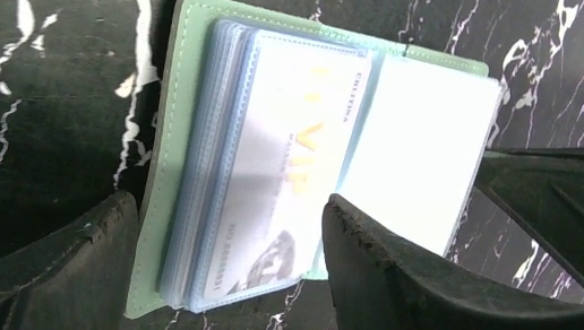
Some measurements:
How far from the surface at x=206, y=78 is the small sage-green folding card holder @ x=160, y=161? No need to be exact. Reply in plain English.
Taking depth into account, the small sage-green folding card holder @ x=160, y=161 and the surface at x=206, y=78 are 3 centimeters apart.
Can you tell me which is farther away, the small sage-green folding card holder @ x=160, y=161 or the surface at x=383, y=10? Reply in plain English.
As for the small sage-green folding card holder @ x=160, y=161 and the surface at x=383, y=10, the farther away is the surface at x=383, y=10.
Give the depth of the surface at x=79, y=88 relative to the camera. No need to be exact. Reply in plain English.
The distance between the camera and the surface at x=79, y=88 comes out to 12 centimeters.
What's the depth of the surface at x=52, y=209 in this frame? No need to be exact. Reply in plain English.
The surface at x=52, y=209 has a depth from the camera of 13 centimeters.
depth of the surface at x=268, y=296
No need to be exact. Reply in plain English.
The image puts the surface at x=268, y=296 at a depth of 21 centimeters.
